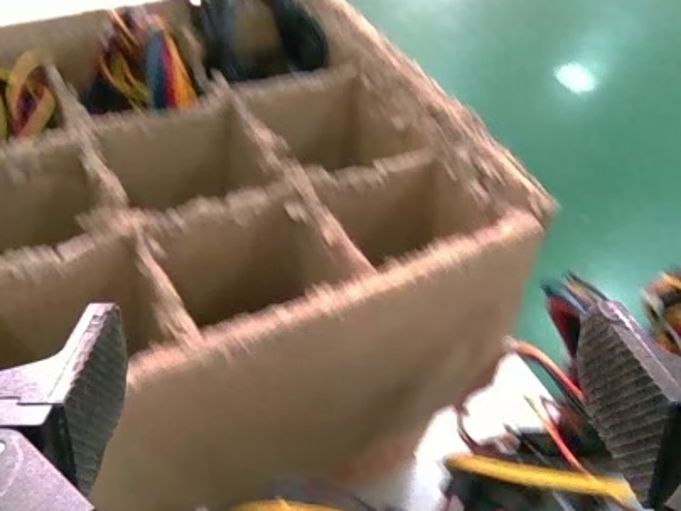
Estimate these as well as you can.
Tell me which of point (x=444, y=290) and point (x=671, y=473) sits nearer to the lens.
Answer:
point (x=671, y=473)
Which lies at the greater depth: point (x=415, y=400) or point (x=407, y=292)?
Answer:
point (x=415, y=400)
Which is at less depth: point (x=248, y=242) or point (x=231, y=193)?
Answer:
point (x=248, y=242)
the depth at point (x=430, y=186) in millimetres? A rough figure will do.
Answer:
429 millimetres
Kindly provide the distance between point (x=248, y=242) and point (x=231, y=193). Report lengths in millimetres. A rough figure will do.
Answer:
70 millimetres
Tell me how far it is between point (x=430, y=186) and point (x=415, y=400). Report lengths in millimetres. A rough figure will do.
Answer:
122 millimetres
